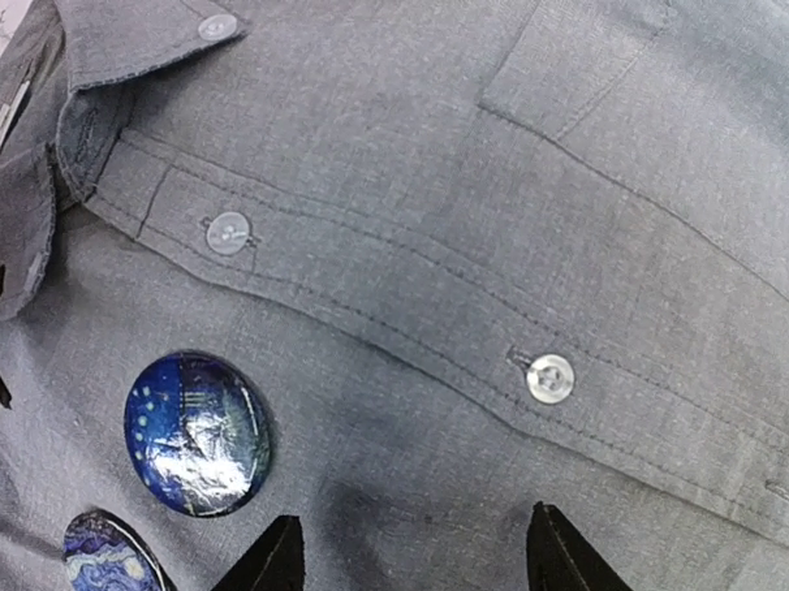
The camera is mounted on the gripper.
With scissors working down from the picture's top, which of the pale button at <215, 29> or the white button at <551, 376> do they reach first?
the pale button
If the camera pans right, does the white button at <551, 376> leave the frame later or earlier than whatever is at the centre right now?
later
To list the white button at <551, 376> after the pale button at <215, 29> when naming things across the image from one edge to the other, which edge, left or right, do you begin at?
left
